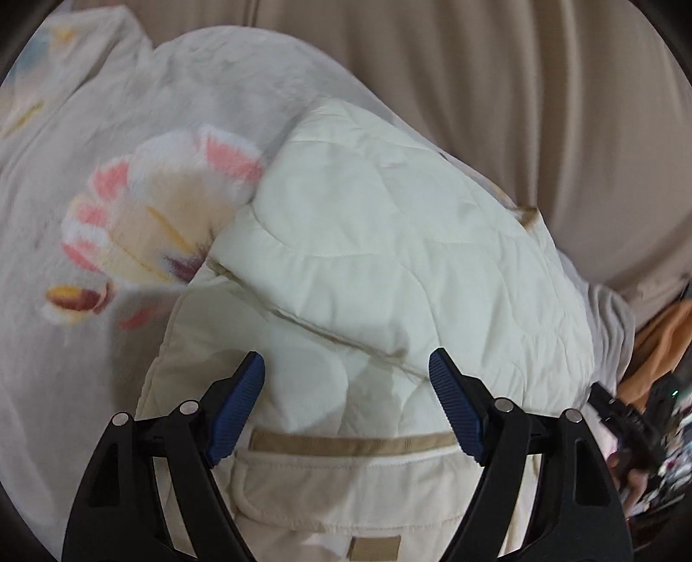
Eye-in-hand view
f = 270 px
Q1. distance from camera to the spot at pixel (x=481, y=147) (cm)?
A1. 34.9 cm

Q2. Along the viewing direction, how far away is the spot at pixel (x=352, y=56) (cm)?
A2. 27.5 cm

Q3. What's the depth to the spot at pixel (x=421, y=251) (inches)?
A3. 6.6 in

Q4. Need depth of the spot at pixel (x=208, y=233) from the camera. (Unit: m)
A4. 0.160 m

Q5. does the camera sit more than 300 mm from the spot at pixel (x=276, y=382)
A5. No

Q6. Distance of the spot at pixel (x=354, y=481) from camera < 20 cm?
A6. Yes

